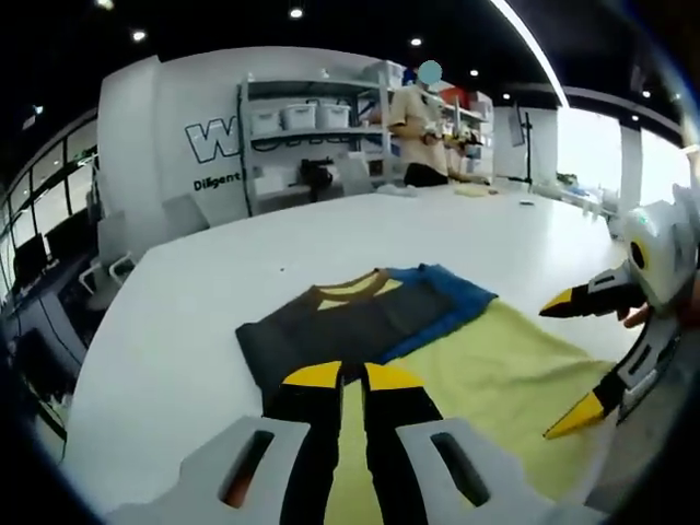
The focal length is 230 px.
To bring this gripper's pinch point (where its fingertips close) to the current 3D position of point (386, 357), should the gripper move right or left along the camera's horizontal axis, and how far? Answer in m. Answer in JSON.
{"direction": "right", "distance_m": 0.036}

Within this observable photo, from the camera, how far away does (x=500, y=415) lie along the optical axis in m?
0.151

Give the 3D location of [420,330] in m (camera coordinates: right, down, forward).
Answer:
(0.079, 0.084, 0.268)

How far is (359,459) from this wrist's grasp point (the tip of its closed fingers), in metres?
0.108

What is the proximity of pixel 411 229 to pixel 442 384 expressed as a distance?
0.490 m

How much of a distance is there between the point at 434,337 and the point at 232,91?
2.849m

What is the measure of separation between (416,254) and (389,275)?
119 mm

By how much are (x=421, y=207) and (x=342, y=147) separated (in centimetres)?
231.2

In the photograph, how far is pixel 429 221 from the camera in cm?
69.8

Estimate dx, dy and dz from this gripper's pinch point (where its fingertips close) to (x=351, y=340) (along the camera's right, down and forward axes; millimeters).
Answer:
(-2, 42, 138)

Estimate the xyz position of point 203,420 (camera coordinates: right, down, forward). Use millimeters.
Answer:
(-154, 162, 156)

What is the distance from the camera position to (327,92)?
7.265 feet

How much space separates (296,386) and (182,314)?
0.370m

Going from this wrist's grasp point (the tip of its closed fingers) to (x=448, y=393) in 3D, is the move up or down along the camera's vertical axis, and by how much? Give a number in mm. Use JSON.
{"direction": "down", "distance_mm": 78}

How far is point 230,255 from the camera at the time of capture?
1.792 ft

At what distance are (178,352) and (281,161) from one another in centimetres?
257.4

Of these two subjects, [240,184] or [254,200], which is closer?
[254,200]

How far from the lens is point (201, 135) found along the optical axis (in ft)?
5.822

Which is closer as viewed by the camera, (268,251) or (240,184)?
(268,251)

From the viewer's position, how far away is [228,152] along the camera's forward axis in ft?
6.634

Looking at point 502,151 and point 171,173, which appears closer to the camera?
point 171,173

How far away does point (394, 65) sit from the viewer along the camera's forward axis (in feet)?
7.003

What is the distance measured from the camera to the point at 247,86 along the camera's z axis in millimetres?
1389

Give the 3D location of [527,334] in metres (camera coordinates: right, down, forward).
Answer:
(0.226, 0.095, 0.233)

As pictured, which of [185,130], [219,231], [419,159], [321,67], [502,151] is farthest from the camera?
[502,151]

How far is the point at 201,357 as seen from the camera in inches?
9.35

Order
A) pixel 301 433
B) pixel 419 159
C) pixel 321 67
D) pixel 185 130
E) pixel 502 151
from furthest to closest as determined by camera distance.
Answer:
pixel 502 151 → pixel 321 67 → pixel 185 130 → pixel 419 159 → pixel 301 433
